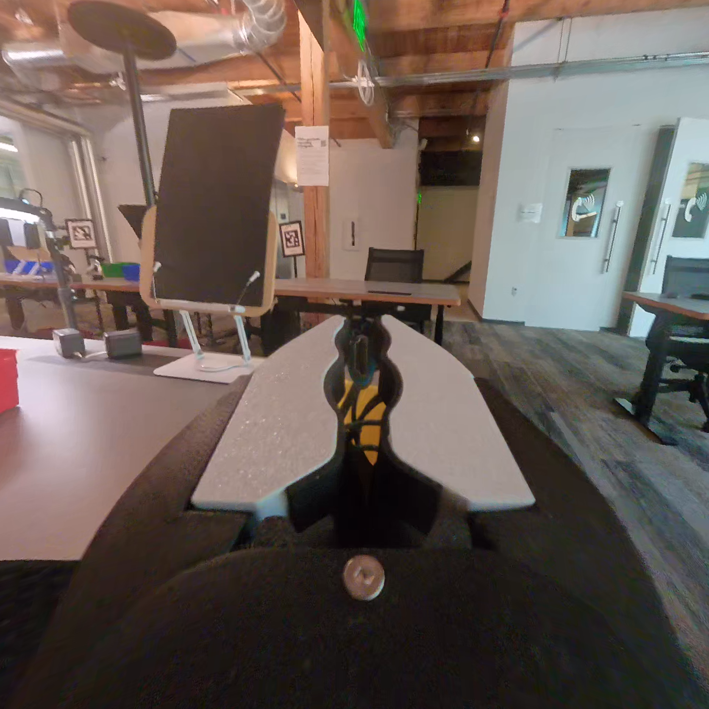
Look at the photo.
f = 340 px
**Question:** Order pixel x=368, y=101 and pixel x=694, y=305 by distance to the camera: which is closest?
**Answer:** Pixel x=694, y=305.

**Question:** Relative to the camera, is pixel x=109, y=495 farther off than pixel x=588, y=50? Return a boolean.
**Answer:** False

**Question:** Distance between pixel x=56, y=68 and pixel x=386, y=53 please
**Answer:** Approximately 3.9 m.

**Question:** Length of the straight line joining pixel x=368, y=101 and pixel x=109, y=495?
**Answer:** Approximately 4.6 m.

**Question:** How far into the scene is pixel x=683, y=254, counting from the camera?
**Answer:** Approximately 3.9 m.

**Question:** Straight-line distance, pixel x=588, y=50 to pixel x=683, y=254?
**Answer:** Approximately 2.6 m.

**Question:** Pixel x=56, y=68 — depth?
**Answer:** Approximately 3.9 m.

